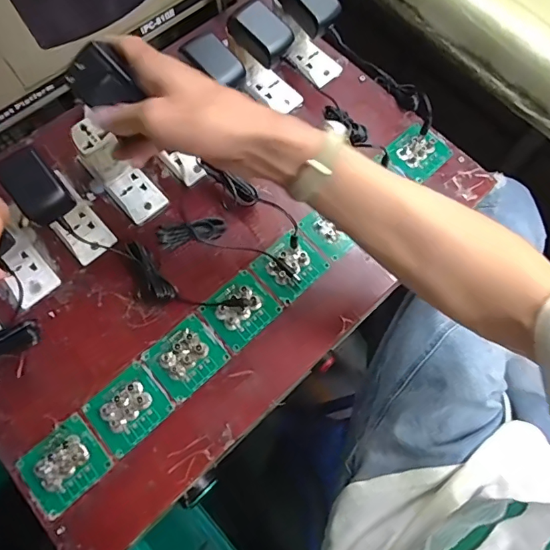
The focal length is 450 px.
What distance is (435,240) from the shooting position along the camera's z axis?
32.3 centimetres

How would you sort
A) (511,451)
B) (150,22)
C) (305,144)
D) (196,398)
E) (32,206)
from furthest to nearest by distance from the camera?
(150,22) → (511,451) → (196,398) → (32,206) → (305,144)

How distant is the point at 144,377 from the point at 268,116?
29.1 cm

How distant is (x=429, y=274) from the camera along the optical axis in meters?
0.336

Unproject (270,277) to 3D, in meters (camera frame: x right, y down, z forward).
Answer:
(-0.005, 0.002, 0.490)

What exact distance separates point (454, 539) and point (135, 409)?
0.292 m

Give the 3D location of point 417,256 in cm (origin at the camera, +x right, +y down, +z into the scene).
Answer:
(10.6, -1.4, 33.2)

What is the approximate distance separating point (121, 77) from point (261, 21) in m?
0.206

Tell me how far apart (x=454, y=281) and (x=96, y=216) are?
38.5cm

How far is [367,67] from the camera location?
0.561 meters

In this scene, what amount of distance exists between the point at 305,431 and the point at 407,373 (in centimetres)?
56.6

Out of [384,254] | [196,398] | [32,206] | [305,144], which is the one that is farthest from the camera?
[196,398]

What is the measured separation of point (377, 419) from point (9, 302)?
0.414 meters

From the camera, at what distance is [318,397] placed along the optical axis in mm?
1289

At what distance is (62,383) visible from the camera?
0.463 meters

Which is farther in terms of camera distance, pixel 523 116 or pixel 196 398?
pixel 523 116

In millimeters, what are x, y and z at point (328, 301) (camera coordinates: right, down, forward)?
(63, 30, 531)

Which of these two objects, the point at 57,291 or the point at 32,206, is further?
the point at 57,291

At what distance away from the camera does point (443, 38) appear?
582mm

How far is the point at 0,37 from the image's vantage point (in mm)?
461

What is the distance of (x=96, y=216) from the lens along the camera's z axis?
1.681 ft

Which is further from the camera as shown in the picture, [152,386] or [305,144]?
[152,386]

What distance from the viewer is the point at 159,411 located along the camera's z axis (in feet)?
1.481
